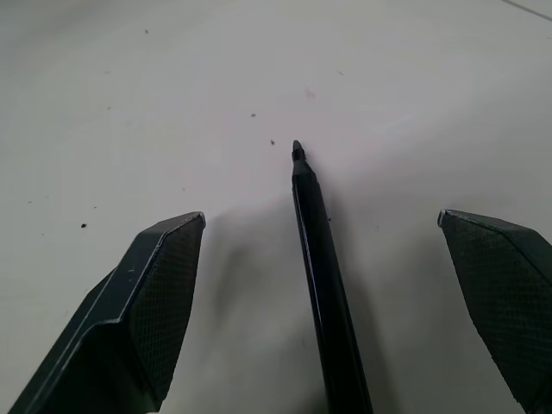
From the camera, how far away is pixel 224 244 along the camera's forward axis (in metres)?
0.12

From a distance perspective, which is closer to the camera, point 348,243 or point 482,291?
point 482,291

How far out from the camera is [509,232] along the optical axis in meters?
0.07

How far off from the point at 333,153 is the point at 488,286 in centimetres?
7.0

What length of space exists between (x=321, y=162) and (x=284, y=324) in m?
0.06

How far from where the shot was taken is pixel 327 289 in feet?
0.30

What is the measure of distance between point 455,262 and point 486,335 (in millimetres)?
20

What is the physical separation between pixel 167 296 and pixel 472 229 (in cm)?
7.4

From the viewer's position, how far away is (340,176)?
0.12 meters

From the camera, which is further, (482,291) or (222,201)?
(222,201)

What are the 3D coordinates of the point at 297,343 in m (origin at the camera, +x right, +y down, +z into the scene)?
(0.007, 0.039, 0.097)

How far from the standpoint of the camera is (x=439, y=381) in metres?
0.09

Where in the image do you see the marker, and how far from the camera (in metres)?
(321,268), 0.093 metres

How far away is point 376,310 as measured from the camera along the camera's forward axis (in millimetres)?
99

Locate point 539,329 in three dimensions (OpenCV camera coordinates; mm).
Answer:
(50, 23, 63)

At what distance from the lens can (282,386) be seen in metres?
0.09

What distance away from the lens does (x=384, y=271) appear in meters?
0.10

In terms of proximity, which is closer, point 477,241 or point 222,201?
point 477,241
